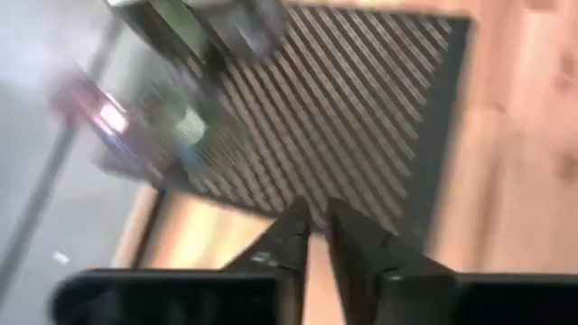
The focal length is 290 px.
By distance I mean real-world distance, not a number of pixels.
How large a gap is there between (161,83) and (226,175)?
12.0cm

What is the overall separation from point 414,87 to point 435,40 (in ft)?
0.151

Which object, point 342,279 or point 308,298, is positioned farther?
point 308,298

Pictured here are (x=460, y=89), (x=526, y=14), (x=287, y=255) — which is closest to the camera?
(x=287, y=255)

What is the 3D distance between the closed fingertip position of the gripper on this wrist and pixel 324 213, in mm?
123

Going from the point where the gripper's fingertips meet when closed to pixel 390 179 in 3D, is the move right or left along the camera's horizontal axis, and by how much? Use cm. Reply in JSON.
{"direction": "right", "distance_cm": 6.7}

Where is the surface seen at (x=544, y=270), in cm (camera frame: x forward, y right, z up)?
(30.4, 26.6, -11.1)

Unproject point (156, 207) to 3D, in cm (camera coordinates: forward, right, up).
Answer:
(40.2, -18.6, -5.8)

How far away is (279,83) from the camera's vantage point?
0.262m

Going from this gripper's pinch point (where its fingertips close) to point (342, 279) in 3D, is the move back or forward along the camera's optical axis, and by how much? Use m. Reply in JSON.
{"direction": "back", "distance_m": 0.028}

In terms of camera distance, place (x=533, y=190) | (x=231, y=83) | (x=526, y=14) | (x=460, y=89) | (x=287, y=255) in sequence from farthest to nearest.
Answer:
(x=526, y=14), (x=533, y=190), (x=231, y=83), (x=460, y=89), (x=287, y=255)

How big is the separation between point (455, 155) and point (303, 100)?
213mm

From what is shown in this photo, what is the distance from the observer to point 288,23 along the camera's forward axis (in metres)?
0.273

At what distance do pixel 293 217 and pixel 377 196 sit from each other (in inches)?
6.02

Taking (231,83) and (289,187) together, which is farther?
(231,83)

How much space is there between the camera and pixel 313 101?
0.252m

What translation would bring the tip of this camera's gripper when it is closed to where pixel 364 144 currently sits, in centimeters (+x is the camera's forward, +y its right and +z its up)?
(12.6, 4.9, 3.5)

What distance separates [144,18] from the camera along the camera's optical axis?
23.4cm

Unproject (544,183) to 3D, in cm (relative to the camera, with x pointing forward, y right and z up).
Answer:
(32.2, 28.1, -2.1)

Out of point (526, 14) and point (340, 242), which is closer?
point (340, 242)

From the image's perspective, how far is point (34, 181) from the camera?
4.506ft

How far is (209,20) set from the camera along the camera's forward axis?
25.2 cm

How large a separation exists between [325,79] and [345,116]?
0.039 m

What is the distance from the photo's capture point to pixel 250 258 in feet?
0.208

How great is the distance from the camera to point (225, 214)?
0.389m

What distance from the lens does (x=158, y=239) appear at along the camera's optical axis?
40.1 centimetres
